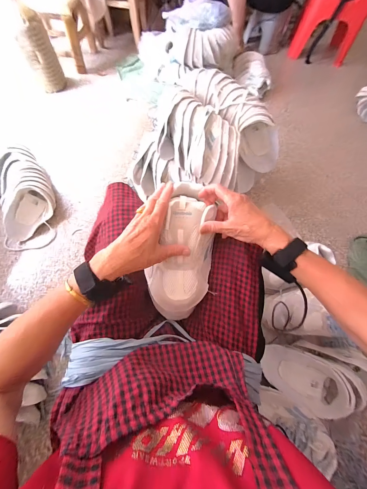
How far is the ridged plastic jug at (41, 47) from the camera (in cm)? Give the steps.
Edge pixels: (17, 1), (55, 93)
Real size ≈ 54.6 cm
Apparent size = √((55 - 17)² + (93 - 1)²) = 100 px
Focal length ≈ 210 px
Depth = focal length · real size / apparent size = 210 · 54.6 / 100 = 114.7 cm
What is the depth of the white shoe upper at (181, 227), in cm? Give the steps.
Edge pixels: (188, 181), (171, 320)
Real size ≈ 26.4 cm
Apparent size = √((188 - 171)² + (320 - 181)²) = 140 px
Depth = focal length · real size / apparent size = 210 · 26.4 / 140 = 39.6 cm
